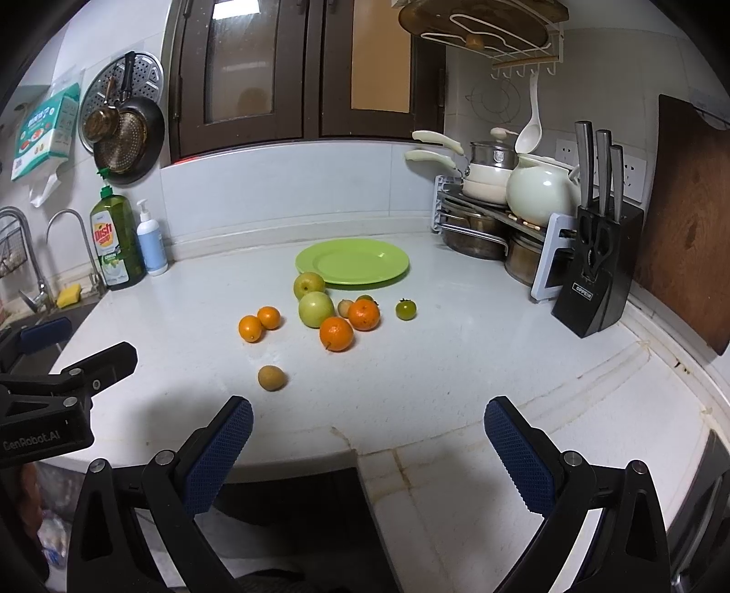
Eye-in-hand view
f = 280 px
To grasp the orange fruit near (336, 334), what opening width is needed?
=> about 4.1 cm
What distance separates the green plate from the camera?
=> about 56.8 cm
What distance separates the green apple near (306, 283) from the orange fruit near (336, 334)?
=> about 12.5 cm
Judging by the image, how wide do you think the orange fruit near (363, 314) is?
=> about 4.1 cm
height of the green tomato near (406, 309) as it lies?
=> about 2.3 cm
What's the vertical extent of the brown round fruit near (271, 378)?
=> about 2.3 cm
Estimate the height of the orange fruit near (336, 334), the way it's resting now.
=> about 3.8 cm
